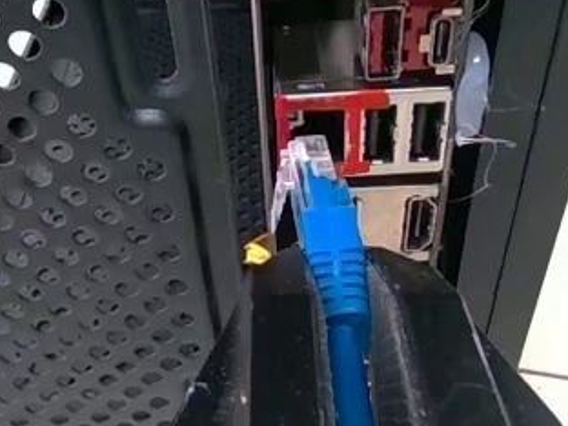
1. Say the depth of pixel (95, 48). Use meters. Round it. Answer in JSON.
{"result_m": 0.12}
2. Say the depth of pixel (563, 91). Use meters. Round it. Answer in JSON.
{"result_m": 0.13}
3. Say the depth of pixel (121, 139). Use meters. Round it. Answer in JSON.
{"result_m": 0.13}
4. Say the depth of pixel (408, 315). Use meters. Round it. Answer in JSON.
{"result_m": 0.07}
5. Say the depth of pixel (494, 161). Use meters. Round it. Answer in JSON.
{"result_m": 0.14}
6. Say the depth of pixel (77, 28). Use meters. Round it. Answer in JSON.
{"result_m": 0.12}
